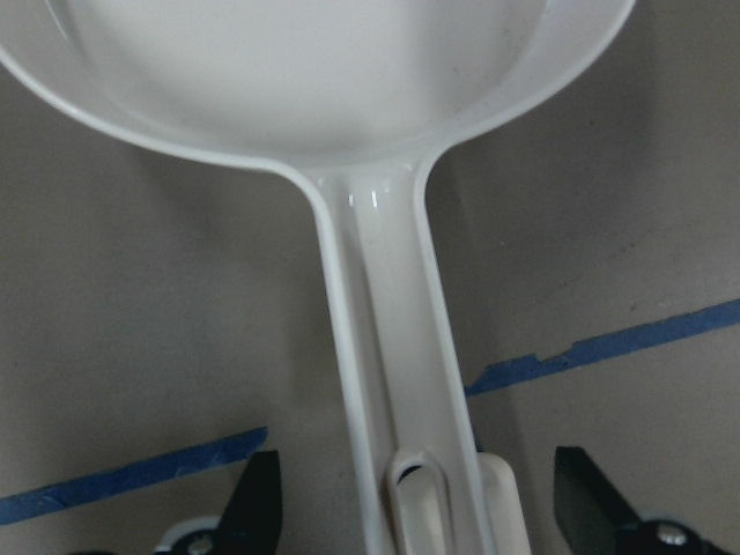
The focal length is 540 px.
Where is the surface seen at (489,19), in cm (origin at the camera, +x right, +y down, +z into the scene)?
(4.6, -10.2, 21.0)

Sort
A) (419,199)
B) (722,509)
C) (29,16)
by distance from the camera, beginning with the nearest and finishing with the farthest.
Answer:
(419,199) → (29,16) → (722,509)

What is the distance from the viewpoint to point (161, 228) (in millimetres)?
199

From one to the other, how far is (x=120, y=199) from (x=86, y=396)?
7.4cm

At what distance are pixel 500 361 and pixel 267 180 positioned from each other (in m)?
0.115

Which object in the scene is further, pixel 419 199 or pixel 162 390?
pixel 162 390

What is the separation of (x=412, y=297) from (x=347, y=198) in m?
0.031

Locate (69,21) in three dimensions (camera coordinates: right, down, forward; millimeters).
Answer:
(-110, -94, 193)

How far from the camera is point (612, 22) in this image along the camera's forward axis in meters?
0.156

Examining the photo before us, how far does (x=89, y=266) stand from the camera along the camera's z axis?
197 mm

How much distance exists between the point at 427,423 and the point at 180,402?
11.0 centimetres

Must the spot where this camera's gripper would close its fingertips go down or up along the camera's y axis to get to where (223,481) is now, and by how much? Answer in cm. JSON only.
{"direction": "down", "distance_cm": 1.9}

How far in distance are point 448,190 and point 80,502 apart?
18.2 cm

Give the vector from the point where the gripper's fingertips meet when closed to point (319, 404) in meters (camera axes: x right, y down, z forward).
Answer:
(-0.033, -0.009, 0.047)

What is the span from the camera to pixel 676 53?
0.718ft

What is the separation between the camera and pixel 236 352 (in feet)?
0.667

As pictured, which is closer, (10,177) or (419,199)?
(419,199)

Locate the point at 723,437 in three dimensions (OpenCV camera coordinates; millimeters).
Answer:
(147, 67, 225)

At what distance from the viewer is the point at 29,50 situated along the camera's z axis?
6.34 inches

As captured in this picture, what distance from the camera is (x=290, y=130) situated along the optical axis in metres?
0.203

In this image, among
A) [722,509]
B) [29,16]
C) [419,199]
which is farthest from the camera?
[722,509]

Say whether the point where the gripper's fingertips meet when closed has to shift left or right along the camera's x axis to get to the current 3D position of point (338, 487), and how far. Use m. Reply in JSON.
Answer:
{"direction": "left", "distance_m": 0.026}

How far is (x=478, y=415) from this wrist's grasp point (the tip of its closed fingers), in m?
0.061

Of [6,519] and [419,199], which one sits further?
[6,519]

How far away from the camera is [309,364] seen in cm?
20.6

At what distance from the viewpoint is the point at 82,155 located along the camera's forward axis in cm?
19.6

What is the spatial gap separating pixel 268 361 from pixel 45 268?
88 millimetres
